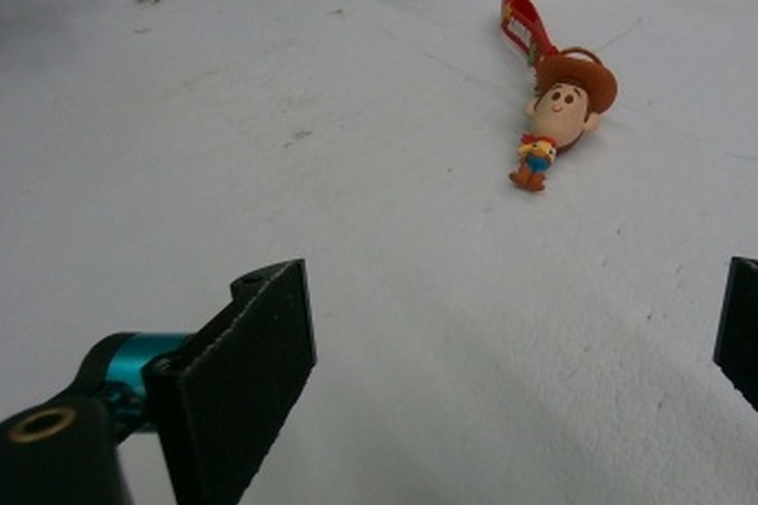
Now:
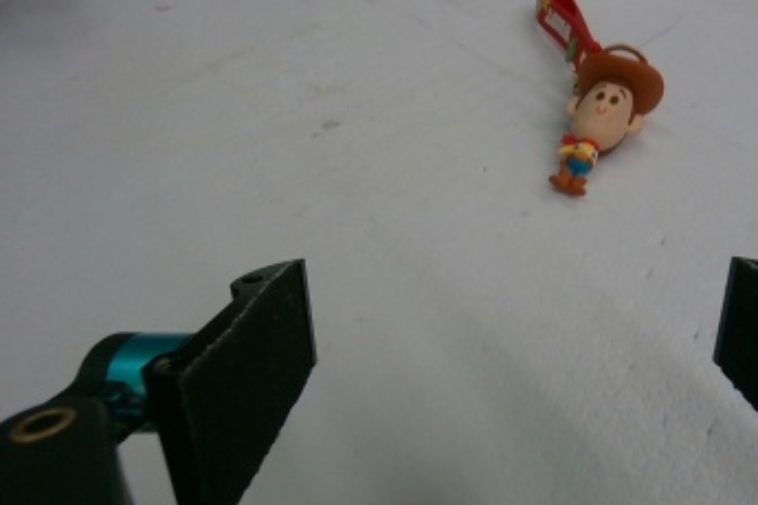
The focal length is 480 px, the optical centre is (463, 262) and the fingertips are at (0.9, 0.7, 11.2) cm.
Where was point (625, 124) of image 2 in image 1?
[580, 121]
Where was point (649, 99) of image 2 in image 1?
[603, 98]
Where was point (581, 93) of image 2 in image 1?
[540, 94]
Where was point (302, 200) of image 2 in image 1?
[274, 206]
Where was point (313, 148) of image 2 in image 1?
[285, 156]
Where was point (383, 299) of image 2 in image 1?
[351, 295]
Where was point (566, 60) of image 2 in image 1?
[528, 64]
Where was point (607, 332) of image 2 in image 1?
[564, 317]
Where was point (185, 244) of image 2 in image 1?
[168, 251]
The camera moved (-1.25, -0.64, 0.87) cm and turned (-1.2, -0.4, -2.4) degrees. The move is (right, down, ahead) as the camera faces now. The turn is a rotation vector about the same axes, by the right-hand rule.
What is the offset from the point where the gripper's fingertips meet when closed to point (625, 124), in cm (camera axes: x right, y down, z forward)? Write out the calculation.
Match in image 1: (580, 121)
Lens distortion: small
Corrected for the turn = (580, 121) rotated by (1.2, 0.4, 2.4) degrees = (590, 115)
Disparity in x = 590 − 625 = -35 px
Pixels from centre = 590 − 463 = 127 px
Depth = (focal length × move right − pixels from centre × move ahead) / disparity = (480 × (-1.25) − 127 × 0.87) / (-35) = (-600 − 110.49) / (-35) = -710.49 / (-35) = 20.3 cm
Right of the camera = (x − centre x) × depth / focal length = (625 − 463) × 20.3 / 480 = 6.9 cm
Down from the camera = (y − centre y) × depth / focal length = (124 − 262) × 20.3 / 480 = -5.8 cm
From the fingertips = (right, down, depth) − fingertips = (6.9, -5.8, 20.3) − (0.9, 0.7, 11.2) = (6.0, -6.5, 9.1) cm
Between the fingers? no
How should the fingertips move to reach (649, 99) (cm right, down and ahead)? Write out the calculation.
Match in image 1: (603, 98)
Lens distortion: small
Corrected for the turn = (603, 98) rotated by (1.2, 0.4, 2.4) degrees = (615, 92)
Disparity in x = 615 − 649 = -34 px
Pixels from centre = 615 − 463 = 152 px
Depth = (focal length × move right − pixels from centre × move ahead) / disparity = (480 × (-1.25) − 152 × 0.87) / (-34) = (-600 − 132.24) / (-34) = -732.24 / (-34) = 21.5 cm
Right of the camera = (x − centre x) × depth / focal length = (649 − 463) × 21.5 / 480 = 8.3 cm
Down from the camera = (y − centre y) × depth / focal length = (99 − 262) × 21.5 / 480 = -7.3 cm
From the fingertips = (right, down, depth) − fingertips = (8.3, -7.3, 21.5) − (0.9, 0.7, 11.2) = (7.4, -8.0, 10.3) cm
Between the fingers? no
